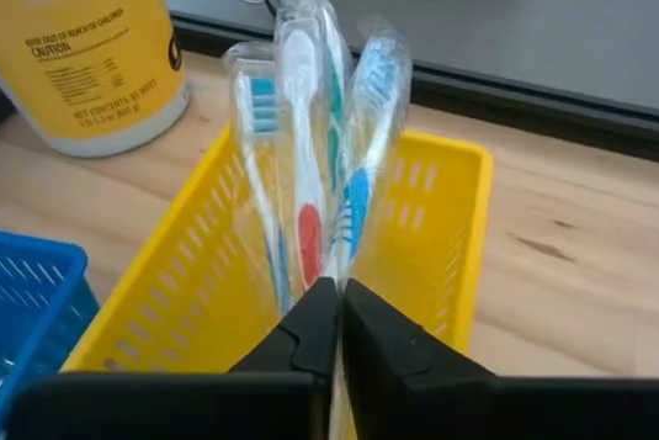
How much space is there between your fingertips and the wrapped toothbrushes at (308, 185)? Roughly is fine. Write numbers in words. Five centimetres
